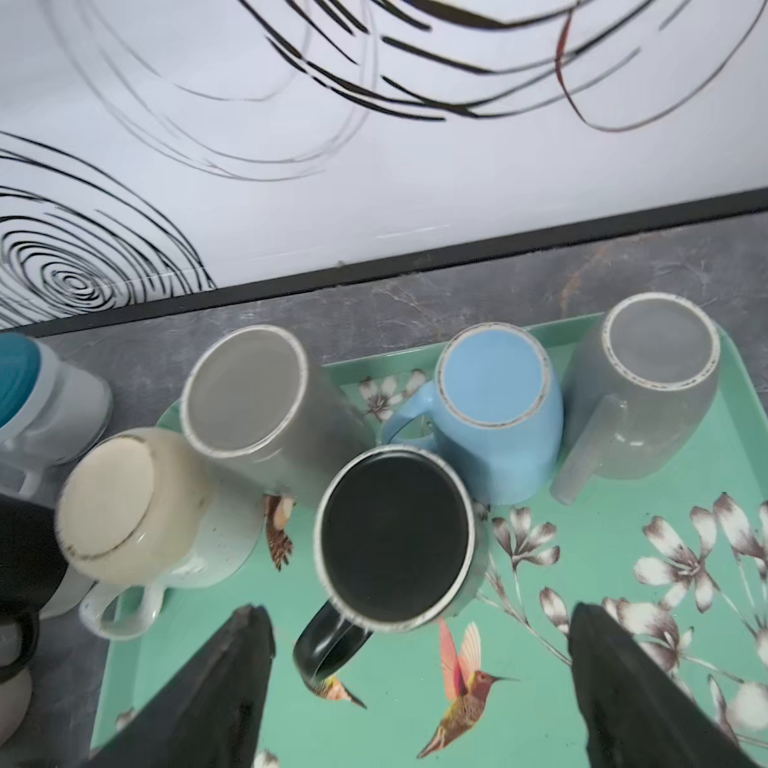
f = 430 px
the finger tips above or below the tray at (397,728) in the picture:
above
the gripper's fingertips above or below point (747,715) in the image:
above
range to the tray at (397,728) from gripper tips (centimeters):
21.4
